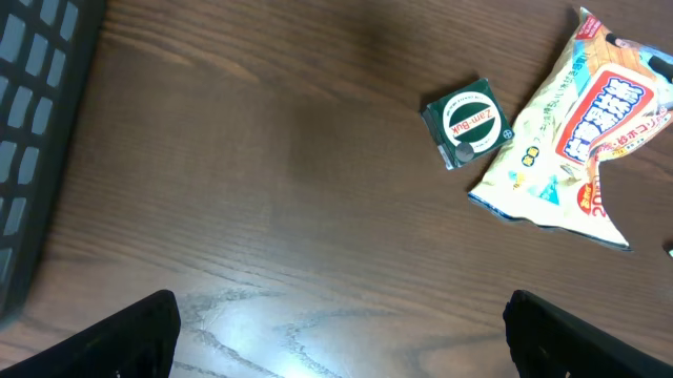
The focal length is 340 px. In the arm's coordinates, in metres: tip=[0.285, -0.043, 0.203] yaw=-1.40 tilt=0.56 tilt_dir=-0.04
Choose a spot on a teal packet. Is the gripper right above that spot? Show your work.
Teal packet: pixel (464, 117)
Spot straight below the gripper: (306, 248)
Error right in the image ~ 0.137 m
Error up in the image ~ 0.119 m
Image right, in the arm's axes = (cos(yaw), sin(yaw)) = (cos(-1.40), sin(-1.40)) = (0.170, -0.985)
Image up, in the arm's axes = (-sin(yaw), cos(yaw)) = (0.985, 0.170)
Move = error right * image right + error up * image up = 0.137 * (0.170, -0.985) + 0.119 * (0.985, 0.170) = (0.141, -0.115) m
Target = tip + move = (0.285, -0.043) + (0.141, -0.115) = (0.426, -0.158) m
Distance to move = sqrt(0.141**2 + (-0.115)**2) = 0.182 m
Lined up (within 0.02 m)? 0.182 >= 0.02, so no
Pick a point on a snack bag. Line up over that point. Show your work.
Snack bag: pixel (599, 108)
Spot straight below the gripper: (306, 248)
Error right in the image ~ 0.239 m
Error up in the image ~ 0.121 m
Image right, in the arm's axes = (cos(yaw), sin(yaw)) = (cos(-1.40), sin(-1.40)) = (0.170, -0.985)
Image up, in the arm's axes = (-sin(yaw), cos(yaw)) = (0.985, 0.170)
Move = error right * image right + error up * image up = 0.239 * (0.170, -0.985) + 0.121 * (0.985, 0.170) = (0.160, -0.215) m
Target = tip + move = (0.285, -0.043) + (0.160, -0.215) = (0.445, -0.258) m
Distance to move = sqrt(0.160**2 + (-0.215)**2) = 0.268 m
Lined up to begin with (within 0.02 m)? 0.268 >= 0.02, so no
